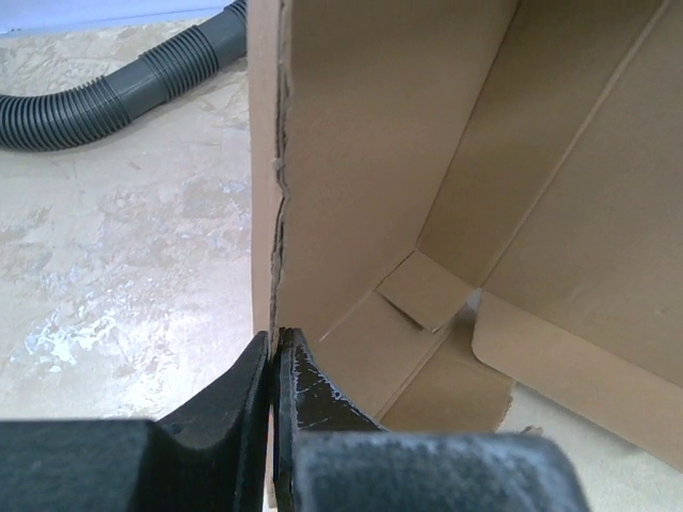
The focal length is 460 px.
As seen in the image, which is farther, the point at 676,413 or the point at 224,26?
the point at 224,26

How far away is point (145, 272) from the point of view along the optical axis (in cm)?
35.9

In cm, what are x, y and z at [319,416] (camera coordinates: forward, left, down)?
(8.2, 0.4, 2.9)

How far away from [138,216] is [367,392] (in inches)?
9.50

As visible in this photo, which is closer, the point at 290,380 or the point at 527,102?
the point at 290,380

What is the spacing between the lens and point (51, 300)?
1.121 feet

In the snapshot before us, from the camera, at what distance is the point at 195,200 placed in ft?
1.284

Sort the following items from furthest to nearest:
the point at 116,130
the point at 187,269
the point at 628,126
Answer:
the point at 116,130
the point at 187,269
the point at 628,126

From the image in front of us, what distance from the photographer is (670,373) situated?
0.938 feet

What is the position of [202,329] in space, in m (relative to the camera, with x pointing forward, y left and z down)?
(0.345, 0.108, 0.056)

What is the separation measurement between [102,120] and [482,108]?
31.8 cm

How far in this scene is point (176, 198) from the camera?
15.34 inches

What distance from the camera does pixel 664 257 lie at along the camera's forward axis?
0.811ft

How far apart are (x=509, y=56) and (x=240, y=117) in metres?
0.273

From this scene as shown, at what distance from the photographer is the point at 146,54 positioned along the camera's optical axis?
0.397 meters

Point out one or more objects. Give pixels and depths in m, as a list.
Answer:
- paper box (529, 192): 0.265 m

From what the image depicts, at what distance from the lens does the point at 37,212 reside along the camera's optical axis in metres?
0.372

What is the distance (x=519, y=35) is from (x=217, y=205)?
263 millimetres
